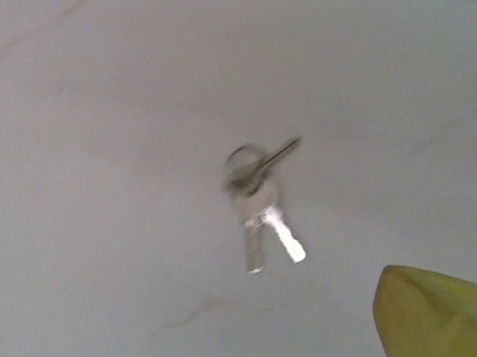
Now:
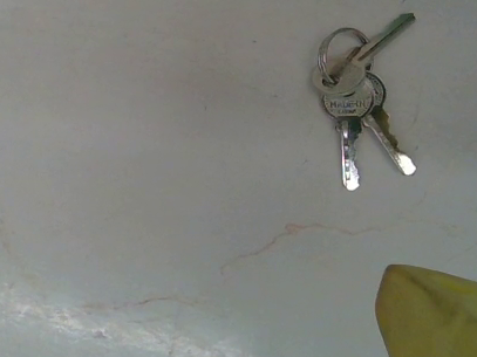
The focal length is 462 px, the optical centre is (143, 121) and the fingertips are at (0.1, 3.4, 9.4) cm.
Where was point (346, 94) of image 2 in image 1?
[250, 194]
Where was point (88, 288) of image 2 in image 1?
[44, 349]
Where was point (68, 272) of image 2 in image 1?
[30, 332]
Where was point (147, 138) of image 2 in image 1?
[101, 224]
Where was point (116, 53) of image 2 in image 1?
[86, 158]
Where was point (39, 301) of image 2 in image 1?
out of view
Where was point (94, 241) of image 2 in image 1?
[53, 307]
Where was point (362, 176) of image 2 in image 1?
[263, 262]
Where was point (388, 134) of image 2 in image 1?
[283, 227]
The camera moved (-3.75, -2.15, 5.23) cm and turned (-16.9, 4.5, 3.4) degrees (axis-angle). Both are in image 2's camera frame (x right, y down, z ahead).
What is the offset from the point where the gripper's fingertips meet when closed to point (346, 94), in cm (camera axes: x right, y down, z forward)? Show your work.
In image 1: (250, 194)
Lens distortion: small
Corrected for the turn = (250, 194) rotated by (16.9, -4.5, -3.4) degrees = (212, 51)
Shift in x = 212 - 346 = -134 px
Pixels from centre = 212 - 143 = 69 px
Depth = (focal length · move right - pixels from centre · move ahead) / shift = (462 · (-3.75) - 69 · 5.23) / (-134) = (-1732.5 - 360.87) / (-134) = -2093.37 / (-134) = 15.6 cm
Right of the camera = (x - centre x) · depth / focal length = (346 - 143) · 15.6 / 462 = 6.9 cm
Down from the camera = (y - centre y) · depth / focal length = (94 - 121) · 15.6 / 462 = -0.9 cm
From the fingertips = (right, down, depth) - fingertips = (6.9, -0.9, 15.6) - (0.1, 3.4, 9.4) = (6.8, -4.3, 6.2) cm
Between the fingers? no
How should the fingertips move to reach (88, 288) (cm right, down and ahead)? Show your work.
In image 1: (44, 349)
Lens distortion: small
Corrected for the turn = (44, 349) rotated by (16.9, -4.5, -3.4) degrees = (25, 206)
Shift in y = 206 - 288 = -82 px
Pixels from centre = 206 - 121 = 85 px
Depth = (focal length · move down - pixels from centre · move ahead) / shift = (462 · (-2.15) - 85 · 5.23) / (-82) = (-993.3 - 444.55) / (-82) = -1437.85 / (-82) = 17.5 cm
Right of the camera = (x - centre x) · depth / focal length = (88 - 143) · 17.5 / 462 = -2.1 cm
Down from the camera = (y - centre y) · depth / focal length = (288 - 121) · 17.5 / 462 = 6.3 cm
From the fingertips = (right, down, depth) - fingertips = (-2.1, 6.3, 17.5) - (0.1, 3.4, 9.4) = (-2.2, 2.9, 8.1) cm
Between the fingers? no
